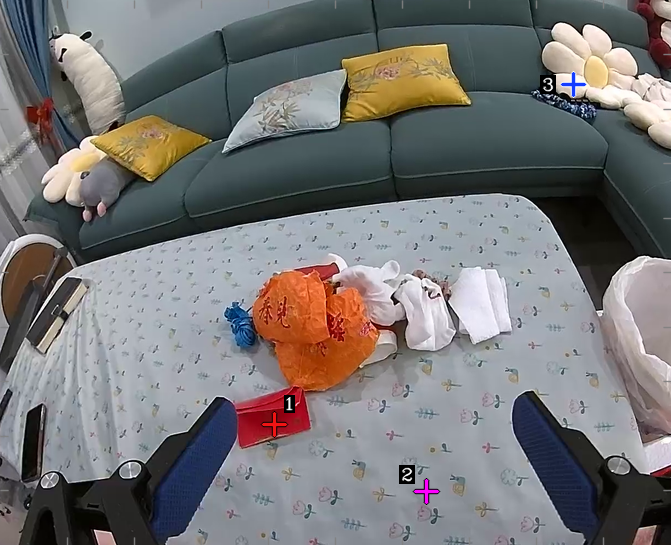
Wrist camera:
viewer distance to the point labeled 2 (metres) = 0.254
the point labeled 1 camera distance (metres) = 0.333
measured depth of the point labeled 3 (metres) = 0.953
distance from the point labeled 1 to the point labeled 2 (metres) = 0.172
